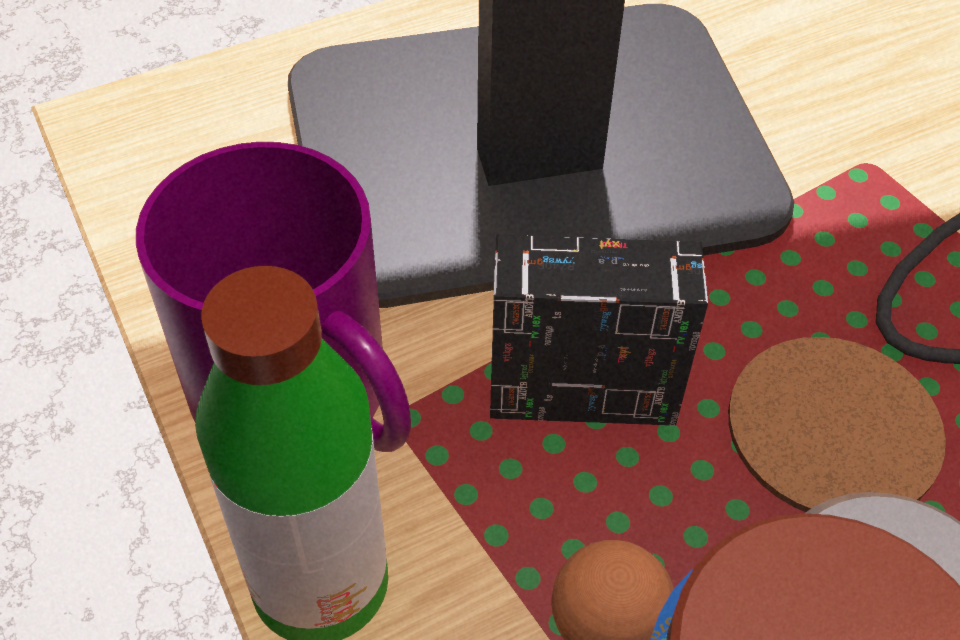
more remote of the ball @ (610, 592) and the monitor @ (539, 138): the monitor
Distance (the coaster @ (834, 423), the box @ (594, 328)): 118 millimetres
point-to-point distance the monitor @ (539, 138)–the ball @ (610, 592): 221 millimetres
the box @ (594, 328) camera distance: 429 millimetres
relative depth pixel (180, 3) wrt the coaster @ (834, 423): 1176 millimetres
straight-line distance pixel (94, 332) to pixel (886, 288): 990 millimetres
